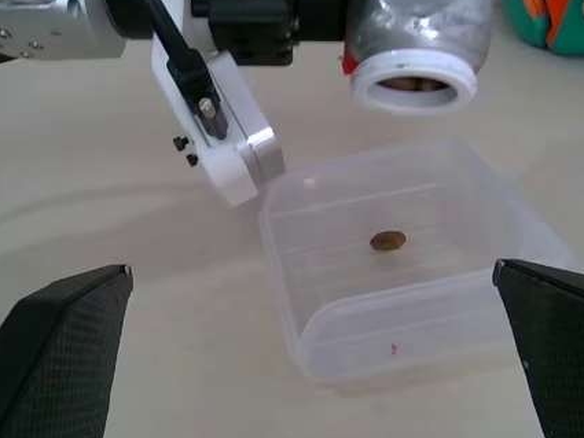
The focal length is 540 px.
Which is nearer in depth, pixel (478,41) or pixel (94,360)? Pixel (94,360)
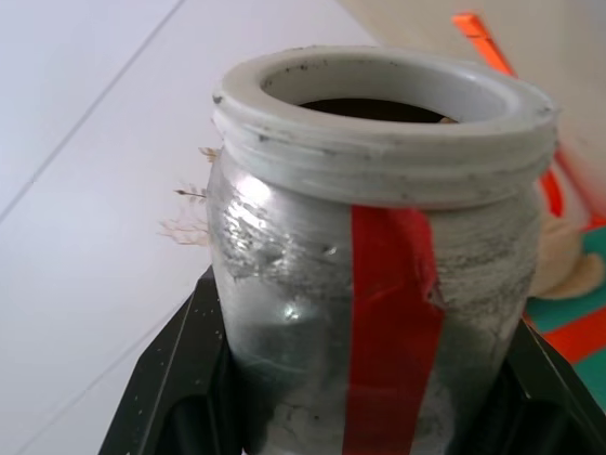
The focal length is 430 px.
Which is nearer in depth, pixel (133,79) or pixel (547,377)? Pixel (547,377)
